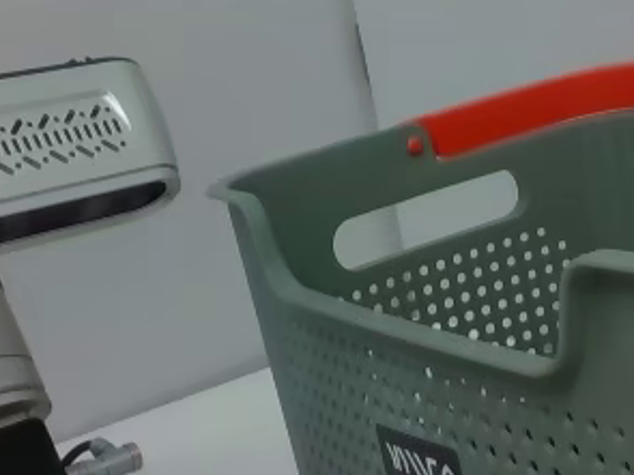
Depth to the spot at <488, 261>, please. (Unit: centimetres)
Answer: Depth: 68.5cm.
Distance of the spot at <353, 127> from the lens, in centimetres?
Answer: Somewhere near 98.3cm.
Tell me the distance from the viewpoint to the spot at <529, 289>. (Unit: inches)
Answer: That's 27.4in.
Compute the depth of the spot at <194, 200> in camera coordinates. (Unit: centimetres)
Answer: Looks like 93.7cm.
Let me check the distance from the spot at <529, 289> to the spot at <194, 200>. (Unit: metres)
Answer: Somewhere around 0.319m.
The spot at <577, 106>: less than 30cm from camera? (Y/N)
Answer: N
